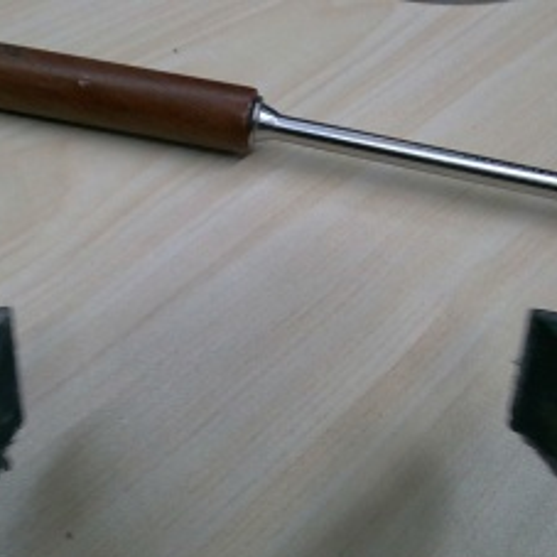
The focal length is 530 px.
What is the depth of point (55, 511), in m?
0.105
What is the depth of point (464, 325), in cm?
12.8
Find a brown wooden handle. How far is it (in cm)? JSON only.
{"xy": [172, 106], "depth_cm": 14.5}
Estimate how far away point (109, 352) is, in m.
0.123
